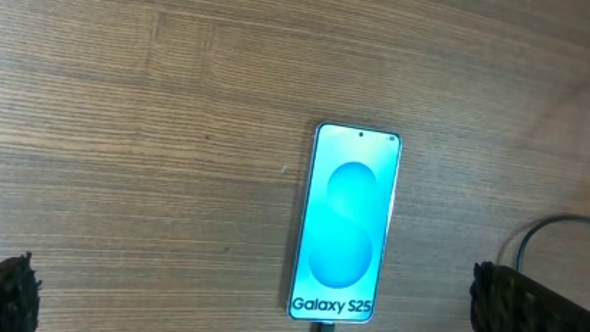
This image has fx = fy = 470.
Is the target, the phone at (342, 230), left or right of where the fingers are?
That's right.

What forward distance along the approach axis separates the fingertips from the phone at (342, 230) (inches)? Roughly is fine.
8 in in the pointing direction.

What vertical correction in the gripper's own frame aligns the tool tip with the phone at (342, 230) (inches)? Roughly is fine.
Move the gripper 6 in down.

